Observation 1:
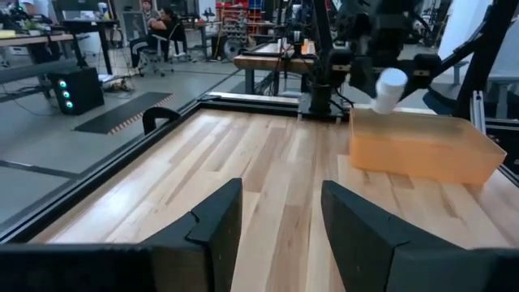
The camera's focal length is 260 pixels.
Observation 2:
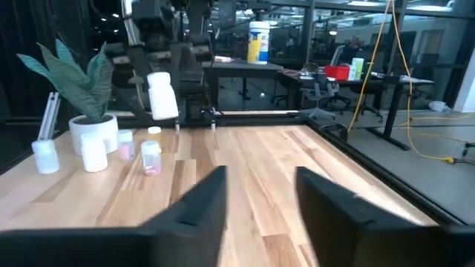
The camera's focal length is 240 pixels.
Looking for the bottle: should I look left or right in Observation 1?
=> Right.
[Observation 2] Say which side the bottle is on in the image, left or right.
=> Left.
